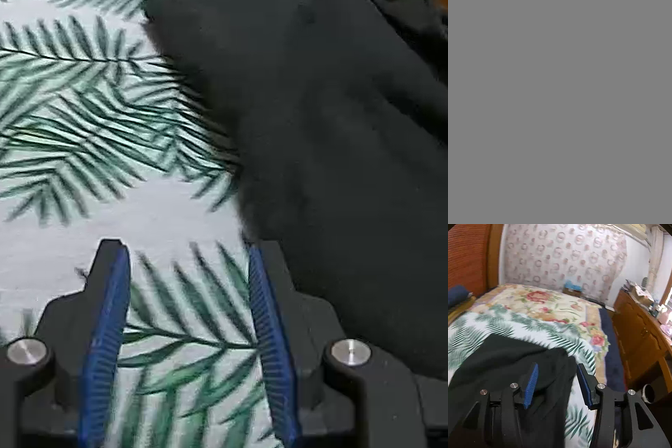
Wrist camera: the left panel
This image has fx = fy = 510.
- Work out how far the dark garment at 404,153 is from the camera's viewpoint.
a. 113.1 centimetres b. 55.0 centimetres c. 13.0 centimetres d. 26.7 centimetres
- d.
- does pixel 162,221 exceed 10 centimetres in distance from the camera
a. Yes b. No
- a.
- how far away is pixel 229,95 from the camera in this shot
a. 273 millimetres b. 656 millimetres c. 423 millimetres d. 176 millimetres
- a.
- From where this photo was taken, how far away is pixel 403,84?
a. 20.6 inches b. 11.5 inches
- b.
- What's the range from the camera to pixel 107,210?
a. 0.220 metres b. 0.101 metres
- a.
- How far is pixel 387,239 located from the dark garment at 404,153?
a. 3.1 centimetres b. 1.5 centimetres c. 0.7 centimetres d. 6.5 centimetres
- d.
